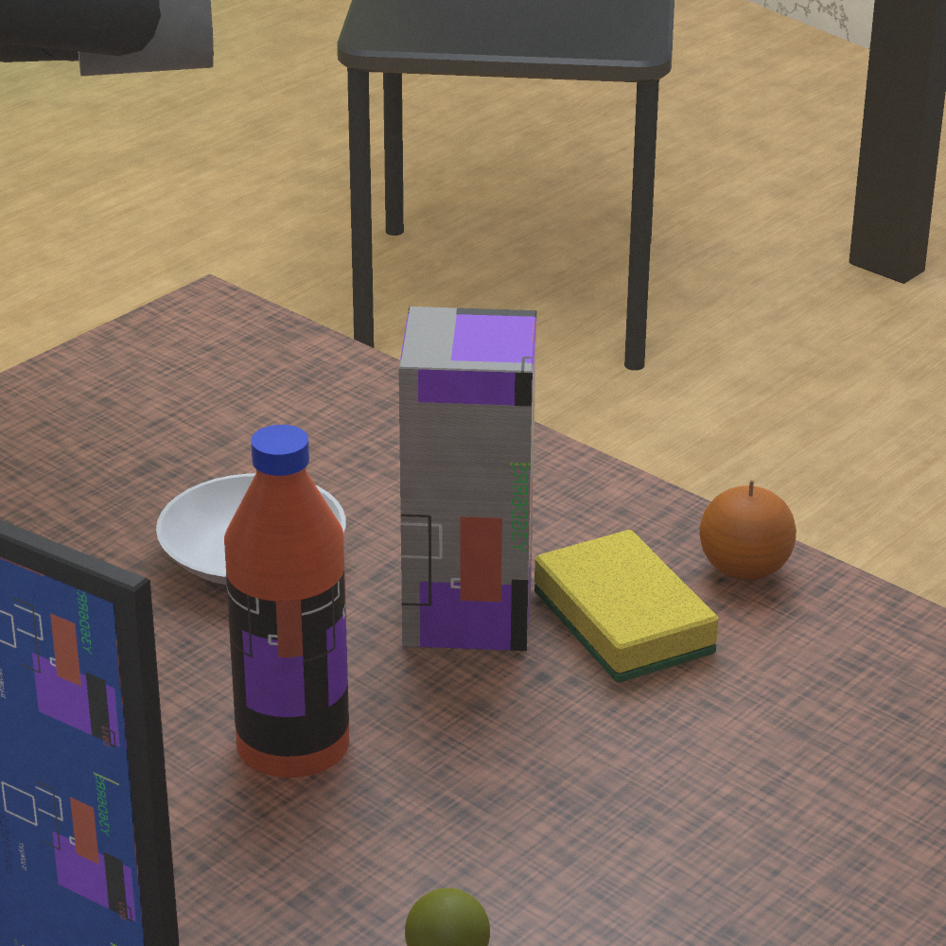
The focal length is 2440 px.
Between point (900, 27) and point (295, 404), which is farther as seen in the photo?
point (900, 27)

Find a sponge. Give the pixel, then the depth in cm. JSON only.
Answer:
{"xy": [625, 605], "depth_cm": 144.8}

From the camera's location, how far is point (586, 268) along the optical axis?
365.4 cm

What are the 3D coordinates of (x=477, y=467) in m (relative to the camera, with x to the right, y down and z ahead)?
(0.002, -0.003, 1.387)

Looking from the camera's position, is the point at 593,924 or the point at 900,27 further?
the point at 900,27

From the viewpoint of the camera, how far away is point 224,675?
4.700 feet

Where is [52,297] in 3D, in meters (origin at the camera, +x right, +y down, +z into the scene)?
(-0.615, -0.257, 3.567)

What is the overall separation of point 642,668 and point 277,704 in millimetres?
231

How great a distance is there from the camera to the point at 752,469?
3.178m

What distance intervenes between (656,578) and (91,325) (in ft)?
7.039

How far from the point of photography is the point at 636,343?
132.77 inches

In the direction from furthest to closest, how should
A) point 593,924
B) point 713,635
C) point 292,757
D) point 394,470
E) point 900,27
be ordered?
point 900,27 → point 394,470 → point 713,635 → point 292,757 → point 593,924

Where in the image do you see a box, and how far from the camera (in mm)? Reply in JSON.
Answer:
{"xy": [466, 477], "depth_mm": 1390}

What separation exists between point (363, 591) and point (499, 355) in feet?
0.700

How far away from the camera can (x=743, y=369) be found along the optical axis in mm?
3399

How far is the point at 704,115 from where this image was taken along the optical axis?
412.5 centimetres

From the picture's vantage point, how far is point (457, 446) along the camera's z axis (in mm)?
1380

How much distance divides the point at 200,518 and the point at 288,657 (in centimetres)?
26.4

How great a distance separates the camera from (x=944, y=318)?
11.573 feet
